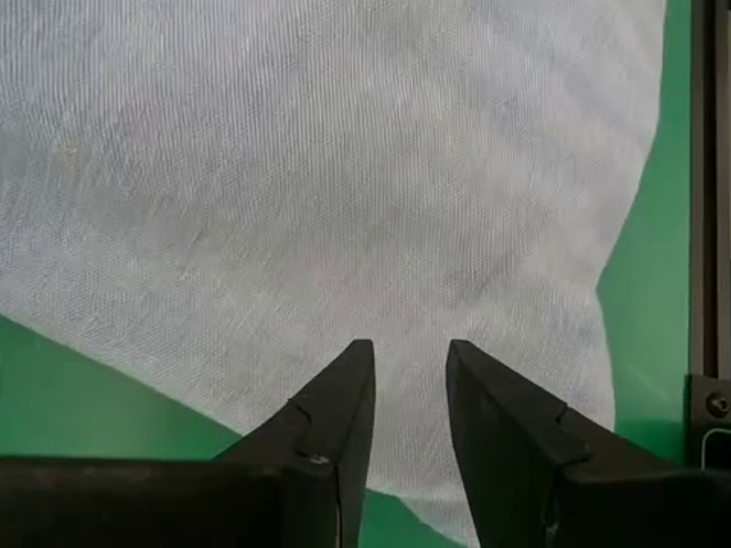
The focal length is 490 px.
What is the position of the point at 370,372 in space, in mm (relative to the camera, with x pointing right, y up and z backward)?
(1, -18, -89)

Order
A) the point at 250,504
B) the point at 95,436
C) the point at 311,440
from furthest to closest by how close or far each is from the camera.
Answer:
1. the point at 95,436
2. the point at 311,440
3. the point at 250,504

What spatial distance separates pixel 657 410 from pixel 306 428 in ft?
0.593

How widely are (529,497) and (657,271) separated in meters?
0.177

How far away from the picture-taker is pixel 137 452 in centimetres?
15.8

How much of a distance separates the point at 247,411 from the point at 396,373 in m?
0.050

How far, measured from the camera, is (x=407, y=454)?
0.517 feet

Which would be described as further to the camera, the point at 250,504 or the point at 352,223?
the point at 352,223

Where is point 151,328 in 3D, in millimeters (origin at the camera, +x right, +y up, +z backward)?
(-68, -17, -154)

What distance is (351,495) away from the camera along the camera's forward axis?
0.071 m

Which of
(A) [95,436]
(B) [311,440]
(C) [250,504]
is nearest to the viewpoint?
(C) [250,504]

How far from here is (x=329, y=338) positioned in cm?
16.2

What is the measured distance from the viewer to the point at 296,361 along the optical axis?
0.159 m

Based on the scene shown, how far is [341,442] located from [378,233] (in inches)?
4.31

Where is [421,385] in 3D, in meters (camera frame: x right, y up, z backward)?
(0.018, -0.037, -0.164)

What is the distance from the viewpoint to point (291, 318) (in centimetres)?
16.1

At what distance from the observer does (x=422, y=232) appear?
0.554 feet

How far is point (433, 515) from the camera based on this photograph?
0.158 meters

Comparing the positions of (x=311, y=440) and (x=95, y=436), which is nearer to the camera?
(x=311, y=440)

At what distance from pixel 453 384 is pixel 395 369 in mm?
67

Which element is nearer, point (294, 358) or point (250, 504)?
point (250, 504)

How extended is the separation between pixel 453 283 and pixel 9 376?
150 millimetres

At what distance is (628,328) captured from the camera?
201 mm
